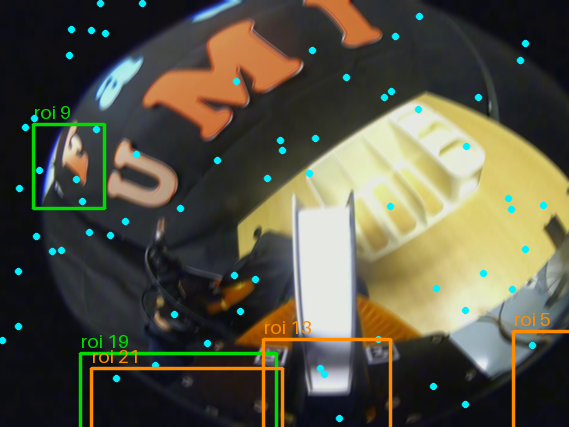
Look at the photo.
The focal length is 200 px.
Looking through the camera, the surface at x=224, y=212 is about 0.829 m away.
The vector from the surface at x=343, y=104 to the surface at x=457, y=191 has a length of 0.457 m.
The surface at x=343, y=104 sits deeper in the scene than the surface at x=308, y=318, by 0.407 m.
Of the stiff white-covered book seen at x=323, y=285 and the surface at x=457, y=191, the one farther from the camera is the surface at x=457, y=191.
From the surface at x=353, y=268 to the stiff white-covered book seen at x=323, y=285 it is 0.020 m.
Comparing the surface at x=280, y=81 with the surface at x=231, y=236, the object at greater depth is the surface at x=231, y=236.
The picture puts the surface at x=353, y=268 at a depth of 0.097 m.
